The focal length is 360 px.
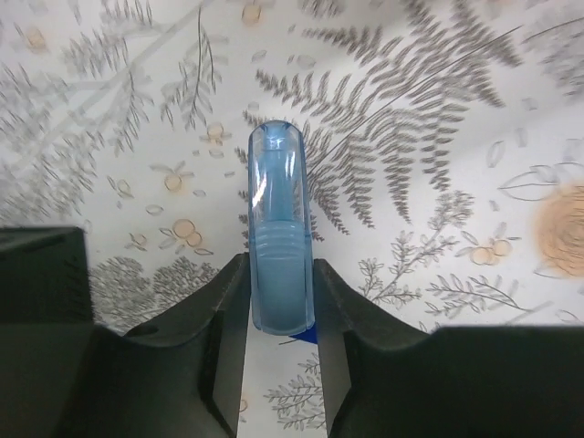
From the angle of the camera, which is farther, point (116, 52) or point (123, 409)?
point (116, 52)

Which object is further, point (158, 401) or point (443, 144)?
point (443, 144)

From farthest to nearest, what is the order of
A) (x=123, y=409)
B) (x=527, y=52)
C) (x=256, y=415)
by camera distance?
(x=256, y=415)
(x=527, y=52)
(x=123, y=409)

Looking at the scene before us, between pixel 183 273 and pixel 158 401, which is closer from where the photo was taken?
pixel 158 401

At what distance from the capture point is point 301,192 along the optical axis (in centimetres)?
13.5

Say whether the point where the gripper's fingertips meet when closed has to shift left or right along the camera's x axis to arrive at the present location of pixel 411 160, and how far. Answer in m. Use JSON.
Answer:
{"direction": "right", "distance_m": 0.062}

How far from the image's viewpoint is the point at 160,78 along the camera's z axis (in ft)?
0.57

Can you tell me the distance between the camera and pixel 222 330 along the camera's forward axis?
7.6 cm

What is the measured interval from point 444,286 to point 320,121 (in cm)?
10.3

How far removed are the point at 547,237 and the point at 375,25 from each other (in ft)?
0.43

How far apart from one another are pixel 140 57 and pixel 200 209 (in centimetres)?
7.9

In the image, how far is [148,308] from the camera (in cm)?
19.4

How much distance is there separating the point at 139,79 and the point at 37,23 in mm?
57

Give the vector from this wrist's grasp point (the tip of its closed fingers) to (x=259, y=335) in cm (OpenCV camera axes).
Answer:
(-1.2, 4.3, 4.2)

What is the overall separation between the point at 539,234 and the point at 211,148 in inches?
6.53

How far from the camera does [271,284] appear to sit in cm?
14.1

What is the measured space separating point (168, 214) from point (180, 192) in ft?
0.04

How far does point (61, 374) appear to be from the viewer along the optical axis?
0.03 metres

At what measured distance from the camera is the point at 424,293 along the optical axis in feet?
0.59

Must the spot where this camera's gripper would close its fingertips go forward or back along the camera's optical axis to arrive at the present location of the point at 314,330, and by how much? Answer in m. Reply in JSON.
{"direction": "forward", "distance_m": 0.036}

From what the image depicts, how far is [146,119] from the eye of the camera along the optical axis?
17.7 cm

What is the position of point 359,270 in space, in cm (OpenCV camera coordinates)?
(3.8, 2.4, 18.1)

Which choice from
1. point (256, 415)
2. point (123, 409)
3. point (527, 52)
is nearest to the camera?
point (123, 409)

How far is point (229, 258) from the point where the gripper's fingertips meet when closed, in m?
0.04

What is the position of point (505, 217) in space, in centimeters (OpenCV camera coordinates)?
(10.7, -0.2, 17.2)

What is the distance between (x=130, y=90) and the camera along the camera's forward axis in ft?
0.57

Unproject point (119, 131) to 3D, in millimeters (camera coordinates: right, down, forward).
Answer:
(-83, -45, 179)
